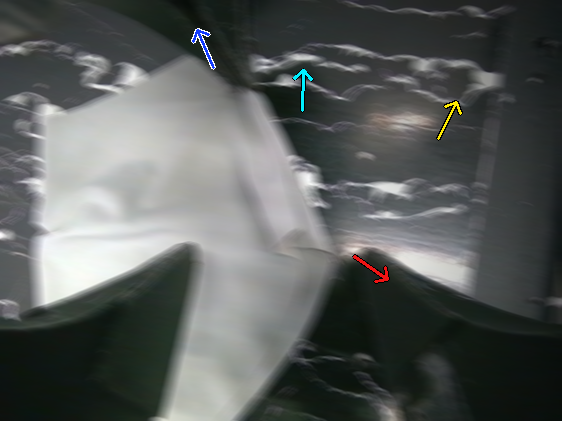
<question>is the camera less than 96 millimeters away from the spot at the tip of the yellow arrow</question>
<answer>No</answer>
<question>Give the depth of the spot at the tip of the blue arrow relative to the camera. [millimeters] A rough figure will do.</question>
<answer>From the viewpoint of this photo, the spot at the tip of the blue arrow is 126 millimeters away.</answer>
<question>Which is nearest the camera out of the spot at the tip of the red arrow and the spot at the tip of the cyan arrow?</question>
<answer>Between the spot at the tip of the red arrow and the spot at the tip of the cyan arrow, the one that comes first in depth is the spot at the tip of the red arrow.</answer>
